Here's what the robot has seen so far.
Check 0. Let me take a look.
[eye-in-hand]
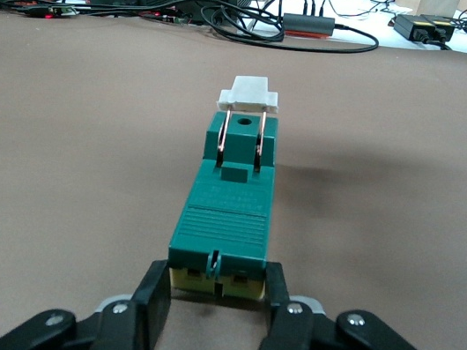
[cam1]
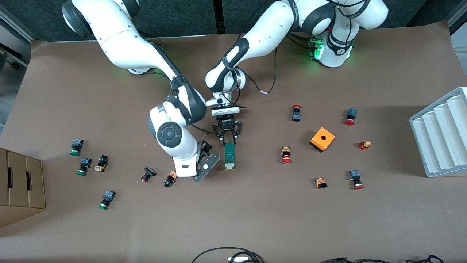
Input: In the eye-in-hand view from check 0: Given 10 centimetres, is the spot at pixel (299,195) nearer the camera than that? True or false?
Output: False
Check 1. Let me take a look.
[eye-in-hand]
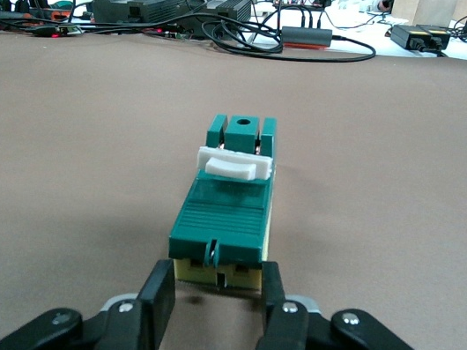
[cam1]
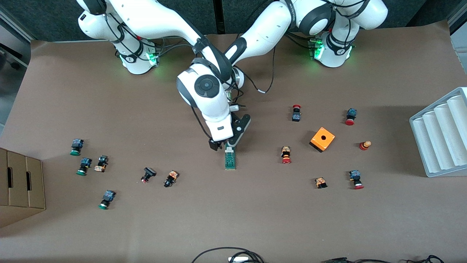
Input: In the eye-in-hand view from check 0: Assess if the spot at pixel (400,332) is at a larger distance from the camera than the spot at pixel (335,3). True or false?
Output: False
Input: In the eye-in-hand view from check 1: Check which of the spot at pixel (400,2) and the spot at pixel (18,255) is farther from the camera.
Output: The spot at pixel (400,2)
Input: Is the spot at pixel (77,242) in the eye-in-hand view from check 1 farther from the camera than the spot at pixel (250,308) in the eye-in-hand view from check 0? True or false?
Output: True
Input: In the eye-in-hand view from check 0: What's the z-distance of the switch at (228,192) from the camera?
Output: 17.7 centimetres
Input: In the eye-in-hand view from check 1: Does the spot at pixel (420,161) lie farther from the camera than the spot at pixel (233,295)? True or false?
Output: True
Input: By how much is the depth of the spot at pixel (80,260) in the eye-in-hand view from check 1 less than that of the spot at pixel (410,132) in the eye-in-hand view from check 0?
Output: 12.9 centimetres
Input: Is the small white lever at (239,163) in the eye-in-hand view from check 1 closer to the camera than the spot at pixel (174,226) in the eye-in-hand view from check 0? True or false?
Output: True
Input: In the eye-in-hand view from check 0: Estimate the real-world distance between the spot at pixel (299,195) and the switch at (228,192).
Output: 6.8 centimetres
